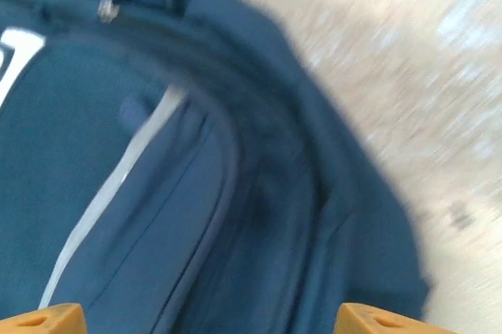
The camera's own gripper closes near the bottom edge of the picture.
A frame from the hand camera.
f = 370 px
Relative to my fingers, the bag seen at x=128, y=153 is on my left.
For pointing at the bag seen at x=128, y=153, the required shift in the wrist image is up.
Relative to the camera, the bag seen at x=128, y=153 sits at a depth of 164 millimeters.
